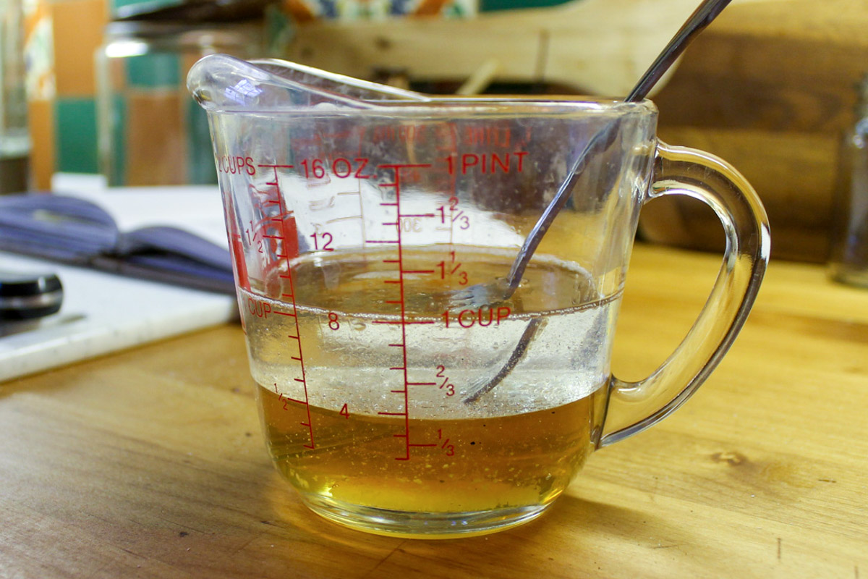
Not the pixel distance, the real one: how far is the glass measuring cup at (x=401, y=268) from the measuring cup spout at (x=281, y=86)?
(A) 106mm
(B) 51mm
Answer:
(B) 51mm
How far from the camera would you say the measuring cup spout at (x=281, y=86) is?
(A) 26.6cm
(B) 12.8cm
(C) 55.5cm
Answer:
(A) 26.6cm
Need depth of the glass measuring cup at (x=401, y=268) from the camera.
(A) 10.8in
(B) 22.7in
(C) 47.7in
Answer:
(A) 10.8in
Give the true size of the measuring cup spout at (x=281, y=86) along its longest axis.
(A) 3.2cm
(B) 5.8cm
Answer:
(B) 5.8cm
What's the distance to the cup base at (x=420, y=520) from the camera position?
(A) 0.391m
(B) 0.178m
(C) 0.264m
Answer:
(C) 0.264m
